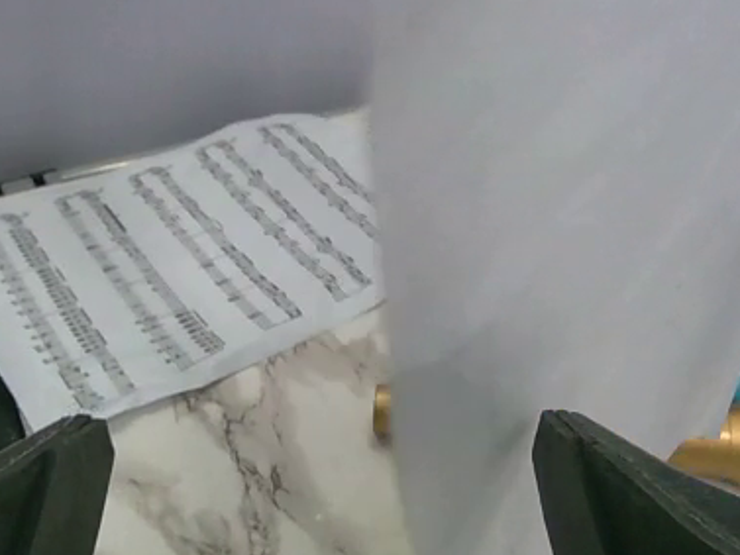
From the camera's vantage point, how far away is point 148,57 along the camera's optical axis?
1.831ft

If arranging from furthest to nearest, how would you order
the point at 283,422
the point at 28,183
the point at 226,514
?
1. the point at 28,183
2. the point at 283,422
3. the point at 226,514

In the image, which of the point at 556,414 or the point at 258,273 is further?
the point at 258,273

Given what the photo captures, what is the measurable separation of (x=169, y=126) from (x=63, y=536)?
1.671ft

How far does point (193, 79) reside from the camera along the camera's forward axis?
0.585 meters

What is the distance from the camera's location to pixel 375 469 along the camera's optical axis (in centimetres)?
37.8

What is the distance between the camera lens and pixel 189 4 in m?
0.550

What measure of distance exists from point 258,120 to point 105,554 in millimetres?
360

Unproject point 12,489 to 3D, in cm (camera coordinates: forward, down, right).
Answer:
(11.0, 3.1, -5.3)

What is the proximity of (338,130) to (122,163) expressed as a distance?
6.43 inches

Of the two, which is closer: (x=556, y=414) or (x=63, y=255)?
(x=556, y=414)

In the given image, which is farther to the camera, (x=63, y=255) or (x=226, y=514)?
(x=63, y=255)

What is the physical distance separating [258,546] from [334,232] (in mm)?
225

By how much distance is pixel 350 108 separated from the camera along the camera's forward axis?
26.01 inches

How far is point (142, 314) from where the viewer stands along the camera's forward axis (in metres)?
0.440

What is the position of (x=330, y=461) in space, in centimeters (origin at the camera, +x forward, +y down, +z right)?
(37.9, 9.2, -2.0)

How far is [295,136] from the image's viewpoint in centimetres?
58.4

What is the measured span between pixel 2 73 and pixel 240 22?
0.557ft

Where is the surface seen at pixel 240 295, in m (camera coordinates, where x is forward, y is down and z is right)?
(0.458, 0.011, -0.077)

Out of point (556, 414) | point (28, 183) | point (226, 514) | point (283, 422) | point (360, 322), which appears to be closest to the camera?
point (556, 414)

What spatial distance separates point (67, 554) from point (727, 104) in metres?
0.160

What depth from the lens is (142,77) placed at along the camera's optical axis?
56.6cm

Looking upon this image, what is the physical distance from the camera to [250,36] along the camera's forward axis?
0.587 meters
